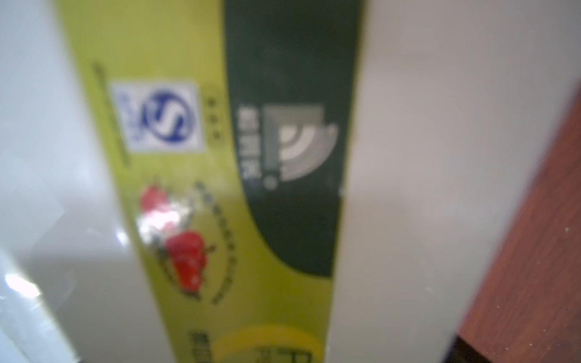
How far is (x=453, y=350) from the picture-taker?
0.292 ft

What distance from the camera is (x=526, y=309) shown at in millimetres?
171

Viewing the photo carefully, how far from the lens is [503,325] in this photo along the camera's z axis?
0.178 m

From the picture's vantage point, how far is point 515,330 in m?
0.180

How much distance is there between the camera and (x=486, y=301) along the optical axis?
0.170 meters
